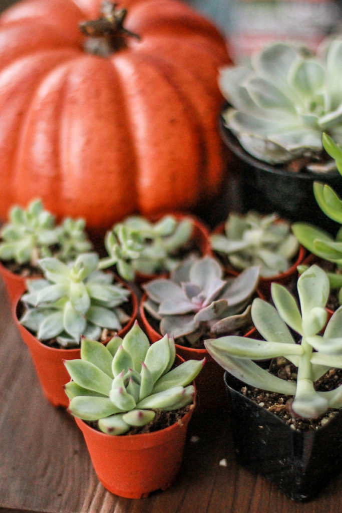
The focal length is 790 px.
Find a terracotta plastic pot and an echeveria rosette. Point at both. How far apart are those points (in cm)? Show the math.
Terracotta plastic pot: pixel (56, 358), depth ≈ 41.3 cm
Echeveria rosette: pixel (128, 381), depth ≈ 37.6 cm
Gap across the image ≈ 4.0 cm
Depth gap = 41.3 - 37.6 = 3.7 cm
Total distance = √(gap across the image² + depth gap²) = √(4.0² + 3.7²) = 5.4 cm
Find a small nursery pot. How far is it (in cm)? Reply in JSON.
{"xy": [137, 457], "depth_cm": 37.1}
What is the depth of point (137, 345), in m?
0.387
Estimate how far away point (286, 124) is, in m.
0.474
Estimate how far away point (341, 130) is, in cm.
46.0
